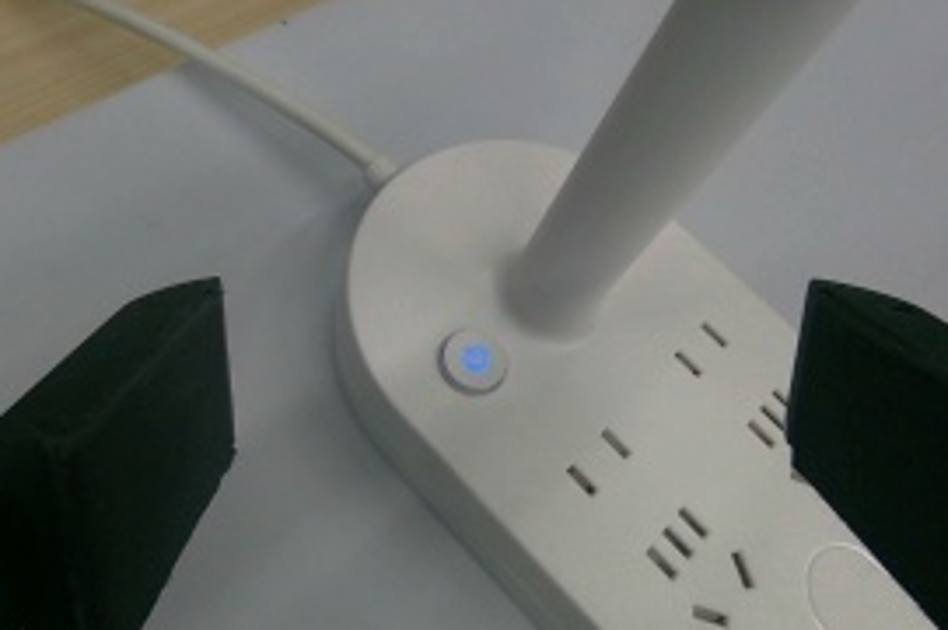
The true width of the small round button near (474, 358) is 0.6 inches.
The small round button near (474, 358) appears at a camera distance of 7.0 inches.
